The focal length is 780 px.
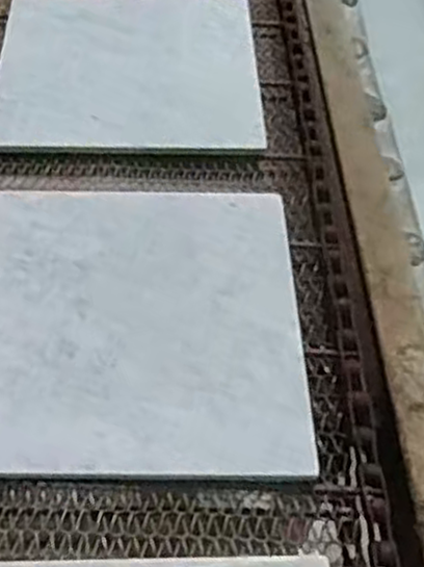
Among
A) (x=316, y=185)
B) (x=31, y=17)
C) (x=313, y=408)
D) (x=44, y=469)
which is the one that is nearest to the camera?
(x=44, y=469)

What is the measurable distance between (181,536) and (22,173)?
0.417 metres

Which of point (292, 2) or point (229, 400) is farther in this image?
point (292, 2)

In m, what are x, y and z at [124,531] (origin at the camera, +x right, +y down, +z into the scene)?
(-0.066, 0.186, 0.582)

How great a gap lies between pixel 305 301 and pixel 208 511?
223 mm

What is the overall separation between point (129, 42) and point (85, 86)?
108 mm

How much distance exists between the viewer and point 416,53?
2.205 m

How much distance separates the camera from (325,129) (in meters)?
0.869

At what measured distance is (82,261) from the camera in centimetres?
71.8

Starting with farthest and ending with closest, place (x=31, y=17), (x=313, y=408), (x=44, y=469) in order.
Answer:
1. (x=31, y=17)
2. (x=313, y=408)
3. (x=44, y=469)

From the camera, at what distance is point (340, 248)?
763 mm

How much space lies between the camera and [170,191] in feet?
2.573

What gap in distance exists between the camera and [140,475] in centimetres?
60.0

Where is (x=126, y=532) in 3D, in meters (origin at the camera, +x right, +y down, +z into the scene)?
(-0.064, 0.186, 0.581)

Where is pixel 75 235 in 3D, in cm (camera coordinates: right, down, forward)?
(-13.0, -4.5, 73.6)

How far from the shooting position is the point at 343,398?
2.162 feet

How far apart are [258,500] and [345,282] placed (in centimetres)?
22.5

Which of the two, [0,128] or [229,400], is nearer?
[229,400]

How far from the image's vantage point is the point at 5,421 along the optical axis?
2.002 feet

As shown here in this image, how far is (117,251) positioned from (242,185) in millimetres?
168

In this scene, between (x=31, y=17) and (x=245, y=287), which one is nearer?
(x=245, y=287)

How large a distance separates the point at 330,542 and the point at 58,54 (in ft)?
2.025

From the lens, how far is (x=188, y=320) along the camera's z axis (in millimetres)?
686
